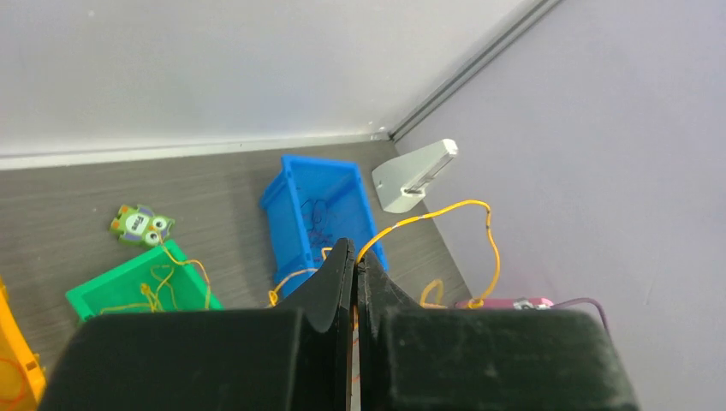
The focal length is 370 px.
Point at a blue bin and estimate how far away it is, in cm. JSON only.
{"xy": [313, 201], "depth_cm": 71.6}
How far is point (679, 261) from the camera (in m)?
0.654
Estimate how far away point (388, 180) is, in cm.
82.7
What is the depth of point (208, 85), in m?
0.522
